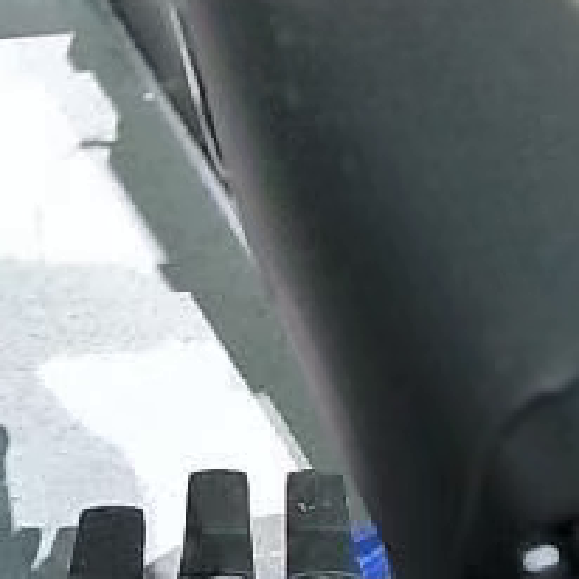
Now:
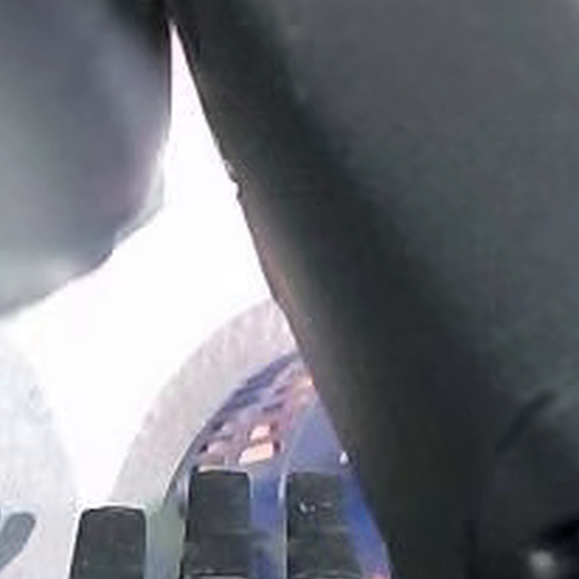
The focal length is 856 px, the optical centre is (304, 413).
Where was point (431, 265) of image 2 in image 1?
on the gripper
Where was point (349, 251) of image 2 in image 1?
on the gripper
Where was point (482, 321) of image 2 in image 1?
on the gripper
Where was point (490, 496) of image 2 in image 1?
on the gripper
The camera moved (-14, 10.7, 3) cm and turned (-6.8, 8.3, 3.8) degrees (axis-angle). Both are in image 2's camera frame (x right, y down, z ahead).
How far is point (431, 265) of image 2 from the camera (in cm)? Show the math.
In image 1: it moves with the camera, so can't triangulate
Depth by eye ≈ 5.7 cm
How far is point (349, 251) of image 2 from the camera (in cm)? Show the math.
In image 1: it moves with the camera, so can't triangulate
Depth by eye ≈ 6.2 cm
